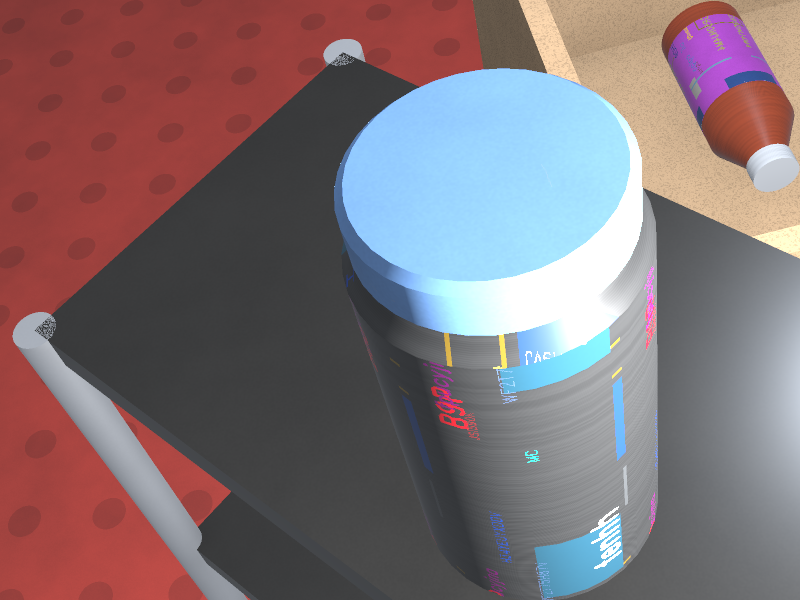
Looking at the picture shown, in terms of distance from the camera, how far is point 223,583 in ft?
1.742

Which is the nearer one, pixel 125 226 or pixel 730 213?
pixel 730 213

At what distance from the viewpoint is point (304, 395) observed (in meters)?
0.349

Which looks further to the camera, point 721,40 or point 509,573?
point 721,40

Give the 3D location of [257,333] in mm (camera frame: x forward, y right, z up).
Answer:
(367, -44, -10)

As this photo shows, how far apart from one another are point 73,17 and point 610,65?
0.480m

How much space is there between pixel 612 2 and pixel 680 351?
575 mm

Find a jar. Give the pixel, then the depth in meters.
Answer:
(511,322), 0.204 meters

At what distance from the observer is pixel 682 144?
0.818 m

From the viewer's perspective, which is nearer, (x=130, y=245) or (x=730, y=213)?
(x=130, y=245)

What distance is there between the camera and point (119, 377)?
36.6cm

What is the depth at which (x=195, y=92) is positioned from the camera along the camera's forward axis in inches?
37.33

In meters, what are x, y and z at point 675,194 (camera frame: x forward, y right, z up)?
(0.792, 0.186, 0.071)

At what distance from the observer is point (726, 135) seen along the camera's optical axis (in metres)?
0.763

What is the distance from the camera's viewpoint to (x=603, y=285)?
0.680 ft

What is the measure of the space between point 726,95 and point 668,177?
0.225ft

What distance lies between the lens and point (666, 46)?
2.723ft

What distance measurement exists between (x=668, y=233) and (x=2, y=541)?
51.6 cm
